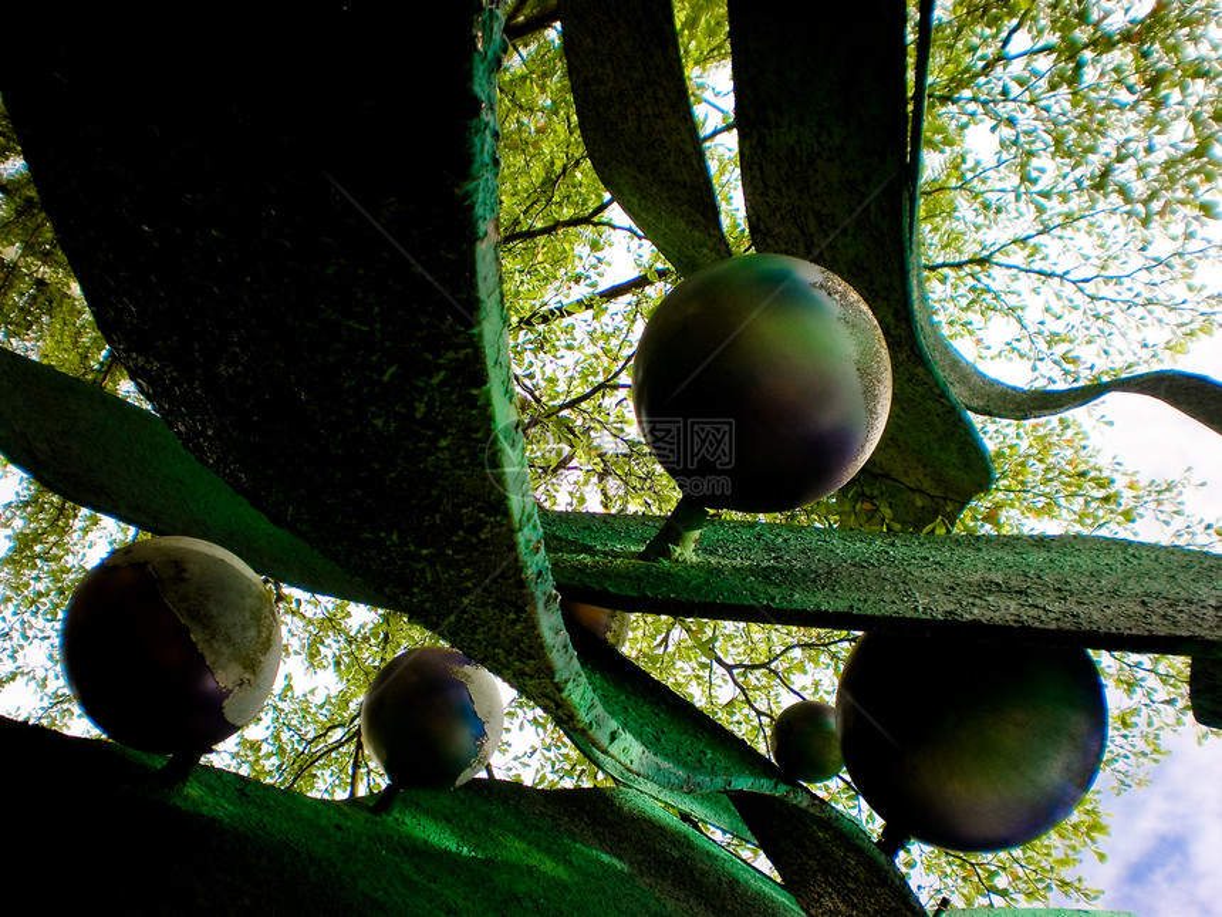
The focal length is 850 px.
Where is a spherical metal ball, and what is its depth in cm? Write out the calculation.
Pixel: (969, 735)
Edges: (839, 721), (1103, 749)
Span in pixels = √((1103 - 839)² + (749 - 721)²) = 265 px
Actual span ≈ 30.0 cm
Depth = focal length · actual span / span in pixels = 850 · 30.0 / 265 = 96.2 cm
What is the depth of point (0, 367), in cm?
109.8
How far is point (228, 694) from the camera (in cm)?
106.6
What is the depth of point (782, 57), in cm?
107.7
